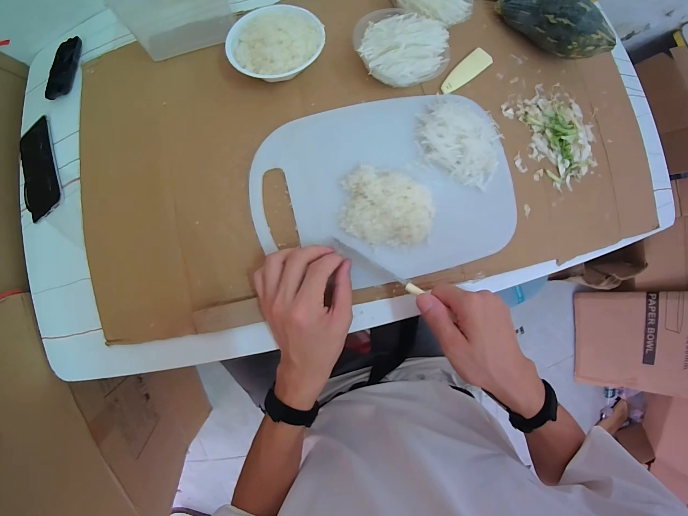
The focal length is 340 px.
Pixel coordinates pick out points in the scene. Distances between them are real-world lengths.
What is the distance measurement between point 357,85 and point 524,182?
25.1 centimetres

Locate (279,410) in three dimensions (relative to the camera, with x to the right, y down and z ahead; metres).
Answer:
(-0.069, 0.166, 0.332)

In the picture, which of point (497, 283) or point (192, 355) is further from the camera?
point (497, 283)

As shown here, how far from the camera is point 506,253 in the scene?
15.53 inches

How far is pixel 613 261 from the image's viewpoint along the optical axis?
83.3cm

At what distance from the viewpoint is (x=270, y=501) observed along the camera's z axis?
0.308m

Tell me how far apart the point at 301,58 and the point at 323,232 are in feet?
0.658

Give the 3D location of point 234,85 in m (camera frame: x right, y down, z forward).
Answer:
(-0.131, -0.210, 0.352)

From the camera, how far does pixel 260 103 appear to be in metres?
0.358

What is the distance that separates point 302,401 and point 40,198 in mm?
456

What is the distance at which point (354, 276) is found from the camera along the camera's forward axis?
1.216 ft

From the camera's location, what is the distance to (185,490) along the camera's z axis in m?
1.027

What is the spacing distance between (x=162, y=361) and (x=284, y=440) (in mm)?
178

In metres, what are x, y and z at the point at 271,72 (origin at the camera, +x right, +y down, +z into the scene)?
(-0.078, -0.205, 0.322)

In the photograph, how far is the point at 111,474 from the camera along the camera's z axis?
36.7 centimetres

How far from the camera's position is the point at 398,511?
22.3cm

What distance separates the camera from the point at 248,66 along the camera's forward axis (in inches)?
12.86

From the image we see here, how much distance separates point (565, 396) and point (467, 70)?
1.408 m

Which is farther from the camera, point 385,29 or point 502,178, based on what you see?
point 502,178

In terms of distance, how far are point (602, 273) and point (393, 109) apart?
0.892 meters
